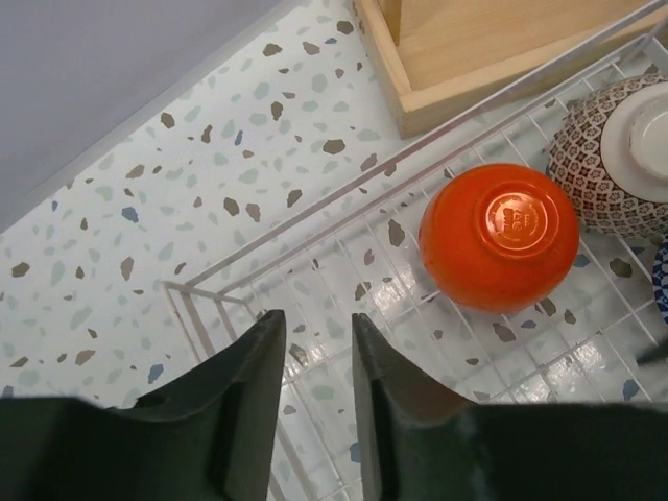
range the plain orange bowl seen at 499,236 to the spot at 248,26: 348 mm
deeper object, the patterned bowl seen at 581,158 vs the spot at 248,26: The spot at 248,26
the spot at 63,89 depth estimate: 368 mm
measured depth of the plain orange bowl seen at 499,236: 248 mm
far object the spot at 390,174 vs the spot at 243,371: The spot at 390,174
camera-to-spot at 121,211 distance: 398 mm
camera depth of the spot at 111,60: 374 mm
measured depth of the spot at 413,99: 330 mm
